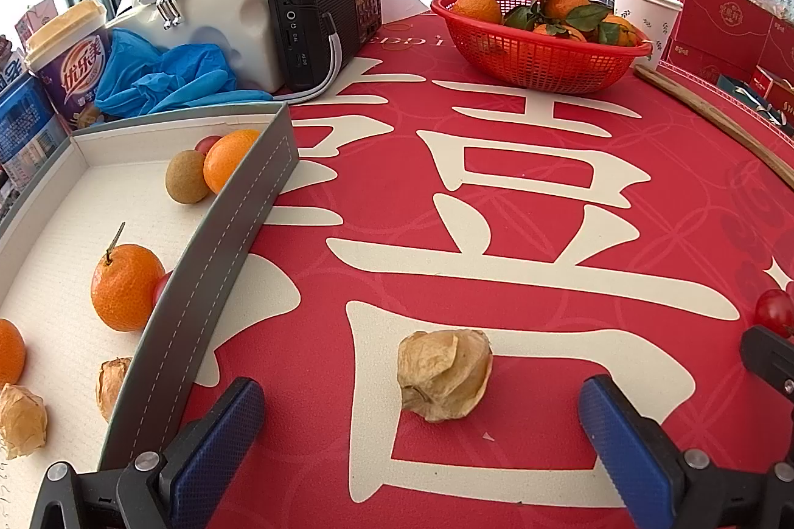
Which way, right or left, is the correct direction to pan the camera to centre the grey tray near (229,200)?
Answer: Left
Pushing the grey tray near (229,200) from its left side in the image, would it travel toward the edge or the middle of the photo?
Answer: The middle
